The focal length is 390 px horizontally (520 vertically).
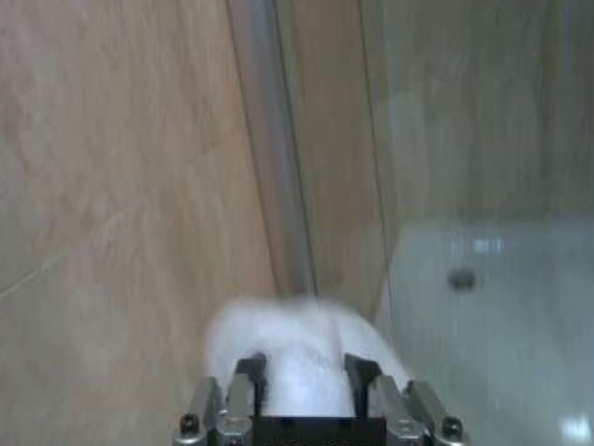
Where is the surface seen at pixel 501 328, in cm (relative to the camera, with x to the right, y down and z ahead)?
(22.6, 8.8, 43.9)

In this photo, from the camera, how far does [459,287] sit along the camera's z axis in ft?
1.458

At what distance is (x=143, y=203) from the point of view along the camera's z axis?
30.0 cm

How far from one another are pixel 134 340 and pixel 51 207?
9.7cm

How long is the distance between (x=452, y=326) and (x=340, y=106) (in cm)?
23.0

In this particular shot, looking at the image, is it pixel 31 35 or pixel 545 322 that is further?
pixel 545 322

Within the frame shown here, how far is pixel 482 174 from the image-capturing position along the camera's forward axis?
0.402 metres

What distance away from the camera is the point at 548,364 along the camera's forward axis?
43.1 cm

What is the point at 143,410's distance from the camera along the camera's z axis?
299 millimetres

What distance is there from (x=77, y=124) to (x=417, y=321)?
0.389 meters

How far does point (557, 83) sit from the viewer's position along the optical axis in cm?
35.6

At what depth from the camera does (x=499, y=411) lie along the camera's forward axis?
468mm

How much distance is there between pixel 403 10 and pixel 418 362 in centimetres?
30.7

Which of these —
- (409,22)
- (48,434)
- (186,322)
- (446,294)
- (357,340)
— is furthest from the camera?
(446,294)

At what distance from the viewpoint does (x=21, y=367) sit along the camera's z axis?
216 mm

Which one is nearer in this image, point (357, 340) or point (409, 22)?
point (357, 340)

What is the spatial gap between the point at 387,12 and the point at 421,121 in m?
0.087

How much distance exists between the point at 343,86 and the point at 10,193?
1.031ft

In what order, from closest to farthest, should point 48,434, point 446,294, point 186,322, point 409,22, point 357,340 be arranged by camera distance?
point 357,340 → point 48,434 → point 186,322 → point 409,22 → point 446,294

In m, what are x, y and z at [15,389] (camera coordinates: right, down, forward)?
(-0.159, 0.071, 0.213)

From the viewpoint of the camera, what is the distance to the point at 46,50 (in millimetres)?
232

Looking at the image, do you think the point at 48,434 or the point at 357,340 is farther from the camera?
the point at 48,434

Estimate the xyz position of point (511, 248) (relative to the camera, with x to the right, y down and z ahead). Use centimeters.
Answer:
(22.0, 2.1, 41.1)
